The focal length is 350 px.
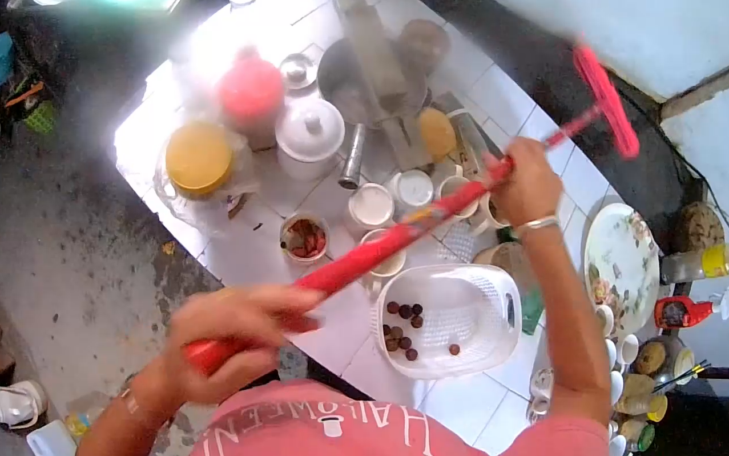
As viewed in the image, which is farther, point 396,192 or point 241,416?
point 396,192

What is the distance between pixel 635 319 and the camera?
0.683 meters

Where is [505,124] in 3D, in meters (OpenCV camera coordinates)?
(0.310, -0.231, 0.713)

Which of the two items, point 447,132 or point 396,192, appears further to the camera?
point 447,132

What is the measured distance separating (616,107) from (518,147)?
1.896 ft

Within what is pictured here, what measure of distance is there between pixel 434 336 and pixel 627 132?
0.711 meters

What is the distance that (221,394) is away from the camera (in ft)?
0.641

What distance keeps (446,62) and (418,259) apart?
432mm

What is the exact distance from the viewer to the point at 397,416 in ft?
0.879

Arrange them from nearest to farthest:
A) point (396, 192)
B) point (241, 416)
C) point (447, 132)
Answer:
point (241, 416), point (396, 192), point (447, 132)

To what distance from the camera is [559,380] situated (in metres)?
0.327

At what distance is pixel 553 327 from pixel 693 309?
2.241 feet

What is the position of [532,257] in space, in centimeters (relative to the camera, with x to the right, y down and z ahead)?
(18.6, 3.4, 35.9)

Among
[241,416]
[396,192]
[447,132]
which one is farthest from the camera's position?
[447,132]

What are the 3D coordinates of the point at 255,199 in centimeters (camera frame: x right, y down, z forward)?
(-18.4, -4.6, 56.7)

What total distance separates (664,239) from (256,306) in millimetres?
1104

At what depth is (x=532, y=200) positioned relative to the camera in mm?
355

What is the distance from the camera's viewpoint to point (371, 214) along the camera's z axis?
529 mm

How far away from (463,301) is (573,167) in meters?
0.456

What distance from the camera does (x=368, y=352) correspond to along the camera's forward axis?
1.835 ft

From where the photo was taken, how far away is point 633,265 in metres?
0.725

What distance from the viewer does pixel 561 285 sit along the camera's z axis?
0.337 meters
